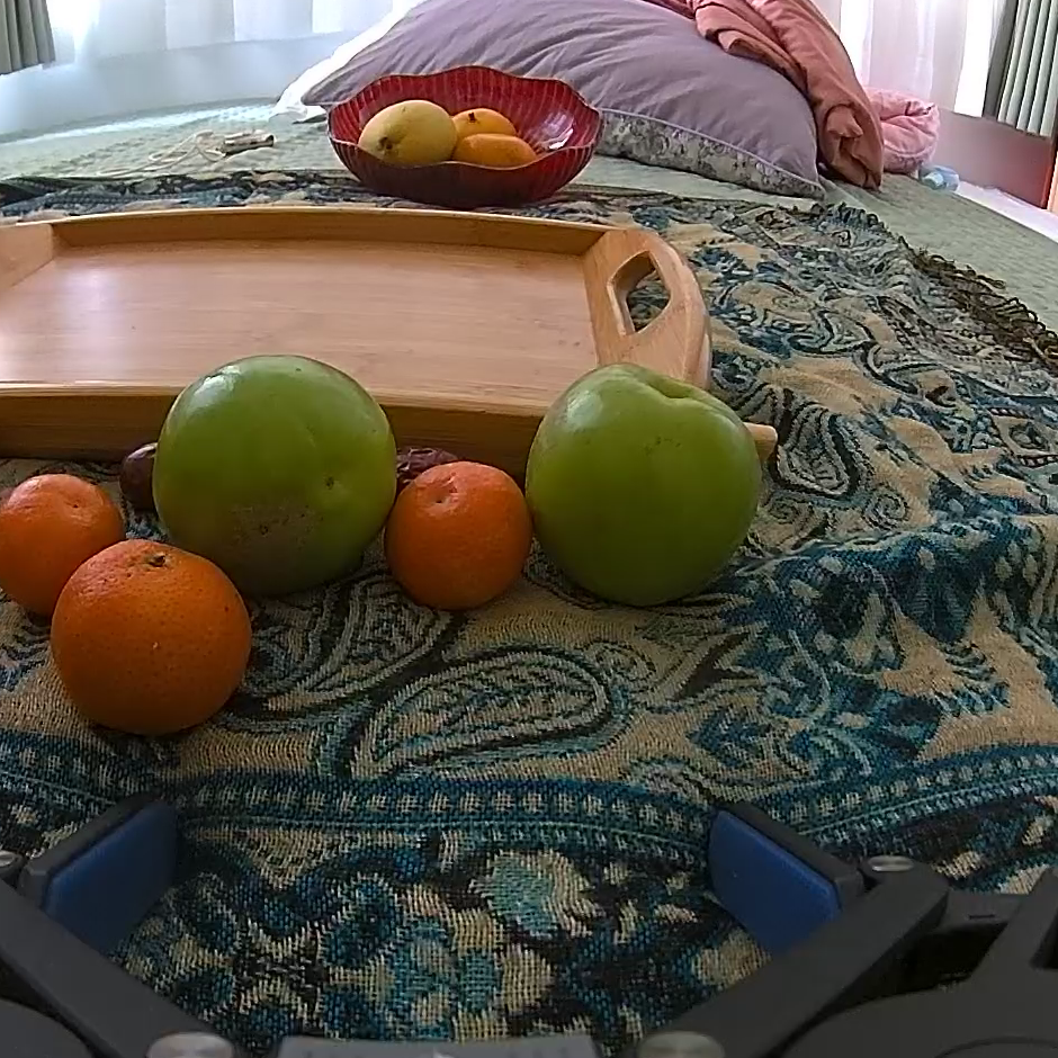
(1) Would a 0.08 meters slot accommodate the small bright orange at (458, 526) widthwise?
a) Yes
b) No
Solution: a)
(2) Find the distance between the patterned rug at (1002, 633) and the small bright orange at (458, 526).
a) 0.144 meters
b) 0.401 meters
c) 0.240 meters
d) 0.668 meters
Solution: a)
(3) Can you tell me whether the red bowl or the small bright orange at (458, 526) is closer to the camera?
a) the small bright orange
b) the red bowl
Solution: a)
